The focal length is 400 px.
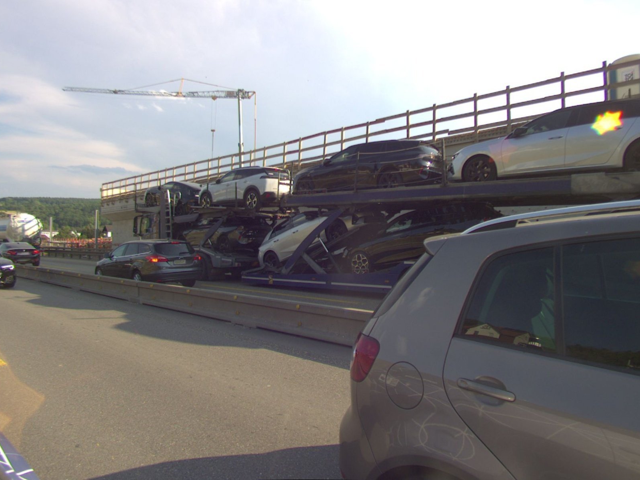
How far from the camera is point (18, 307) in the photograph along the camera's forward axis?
8764 mm

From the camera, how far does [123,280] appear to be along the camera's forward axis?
9.86 meters

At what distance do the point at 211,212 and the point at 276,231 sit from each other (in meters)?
2.39

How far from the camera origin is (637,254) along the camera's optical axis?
1249 mm

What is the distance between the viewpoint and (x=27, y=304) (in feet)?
30.6

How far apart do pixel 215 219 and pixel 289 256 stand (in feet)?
11.9

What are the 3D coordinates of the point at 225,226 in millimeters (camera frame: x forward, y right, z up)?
(13265, -3160, 445)

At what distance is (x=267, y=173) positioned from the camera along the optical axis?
1268 cm

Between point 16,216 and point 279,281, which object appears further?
point 16,216

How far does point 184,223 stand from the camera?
48.8ft

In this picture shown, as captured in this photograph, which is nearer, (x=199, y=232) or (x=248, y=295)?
(x=248, y=295)

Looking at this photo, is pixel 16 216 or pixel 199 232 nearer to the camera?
pixel 199 232

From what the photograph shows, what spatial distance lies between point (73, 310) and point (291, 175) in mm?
7181

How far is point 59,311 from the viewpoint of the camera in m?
8.36

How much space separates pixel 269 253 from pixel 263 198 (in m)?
2.88

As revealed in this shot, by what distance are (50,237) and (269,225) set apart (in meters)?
49.7

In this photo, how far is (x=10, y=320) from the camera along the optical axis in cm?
737

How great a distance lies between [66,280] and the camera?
12667 millimetres

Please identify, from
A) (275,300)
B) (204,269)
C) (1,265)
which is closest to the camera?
(275,300)

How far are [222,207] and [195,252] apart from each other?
4.12 metres

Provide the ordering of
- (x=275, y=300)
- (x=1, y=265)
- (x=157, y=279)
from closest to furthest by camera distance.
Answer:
(x=275, y=300), (x=157, y=279), (x=1, y=265)

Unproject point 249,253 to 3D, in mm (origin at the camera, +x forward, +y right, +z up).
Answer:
(14322, -2556, -485)

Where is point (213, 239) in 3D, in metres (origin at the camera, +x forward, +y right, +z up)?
(13.75, -3.73, 0.01)
